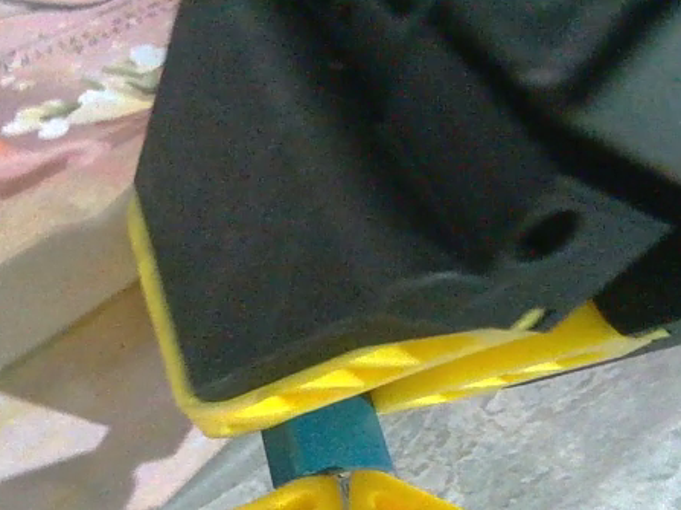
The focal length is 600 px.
Now determine: the tiny blue padlock at pixel x=326, y=442 or the spot at pixel x=602, y=451, which is farther from the camera? The spot at pixel x=602, y=451
Now determine: the spot at pixel x=296, y=258 or the spot at pixel x=392, y=490, which is farther from the camera? The spot at pixel x=392, y=490
Now determine: the spot at pixel x=274, y=143 or the spot at pixel x=585, y=437, which is farther from the camera? The spot at pixel x=585, y=437
From this vantage point, how far off is the spot at pixel x=422, y=303? 2.1 inches
